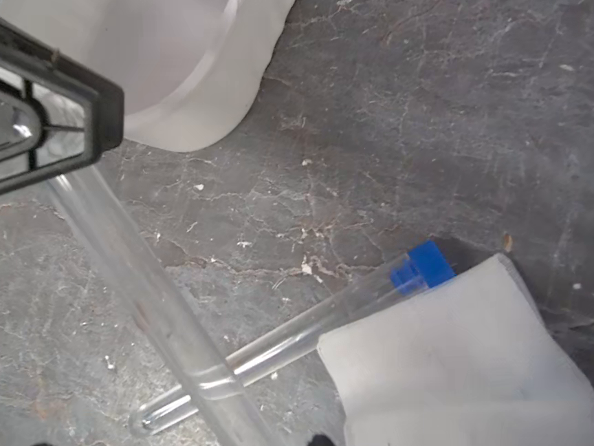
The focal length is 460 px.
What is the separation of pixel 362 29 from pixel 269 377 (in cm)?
16.3

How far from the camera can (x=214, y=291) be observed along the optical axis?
23.3 centimetres

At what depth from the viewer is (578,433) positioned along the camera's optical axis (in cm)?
18.5

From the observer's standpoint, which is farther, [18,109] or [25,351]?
[25,351]

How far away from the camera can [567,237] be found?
202mm

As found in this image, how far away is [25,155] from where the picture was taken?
0.315 ft

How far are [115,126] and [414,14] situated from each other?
177 millimetres

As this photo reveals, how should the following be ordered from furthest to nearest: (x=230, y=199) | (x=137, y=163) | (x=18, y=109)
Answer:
(x=137, y=163) > (x=230, y=199) > (x=18, y=109)

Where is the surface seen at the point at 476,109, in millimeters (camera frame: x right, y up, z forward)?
(71, 45, 221)

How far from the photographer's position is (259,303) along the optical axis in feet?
0.742

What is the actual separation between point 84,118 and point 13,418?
237 mm

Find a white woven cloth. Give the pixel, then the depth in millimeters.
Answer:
(465,425), 194 millimeters

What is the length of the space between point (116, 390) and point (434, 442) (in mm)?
150

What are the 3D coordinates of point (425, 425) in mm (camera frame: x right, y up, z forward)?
(46, -72, 197)

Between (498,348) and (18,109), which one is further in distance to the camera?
(498,348)

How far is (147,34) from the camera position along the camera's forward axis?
0.283 m

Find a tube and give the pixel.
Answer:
(164, 317)

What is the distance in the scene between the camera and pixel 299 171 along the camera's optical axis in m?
0.235

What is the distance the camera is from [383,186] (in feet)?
0.732
